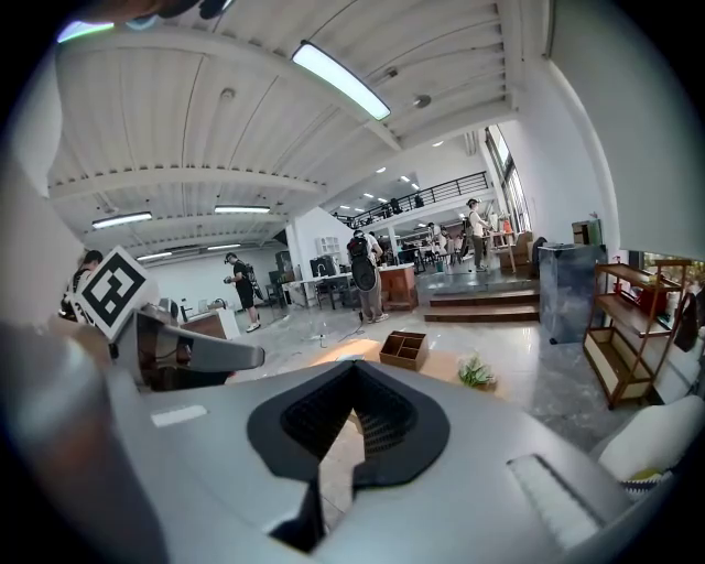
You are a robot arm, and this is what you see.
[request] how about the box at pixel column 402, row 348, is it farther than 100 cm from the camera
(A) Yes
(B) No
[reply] (B)
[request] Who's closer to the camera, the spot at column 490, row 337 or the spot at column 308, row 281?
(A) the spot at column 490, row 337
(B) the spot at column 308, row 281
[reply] (A)
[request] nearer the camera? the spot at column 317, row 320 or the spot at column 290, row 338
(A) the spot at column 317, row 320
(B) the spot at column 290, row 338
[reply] (B)
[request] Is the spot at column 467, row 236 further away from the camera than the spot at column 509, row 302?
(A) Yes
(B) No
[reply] (A)
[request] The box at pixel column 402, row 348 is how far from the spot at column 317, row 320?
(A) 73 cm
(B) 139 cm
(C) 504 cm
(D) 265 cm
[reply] (D)
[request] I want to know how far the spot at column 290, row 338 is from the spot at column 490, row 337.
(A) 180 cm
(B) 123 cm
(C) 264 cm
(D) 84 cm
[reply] (C)
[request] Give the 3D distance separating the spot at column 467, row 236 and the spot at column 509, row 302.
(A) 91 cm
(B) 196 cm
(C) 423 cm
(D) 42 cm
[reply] (B)
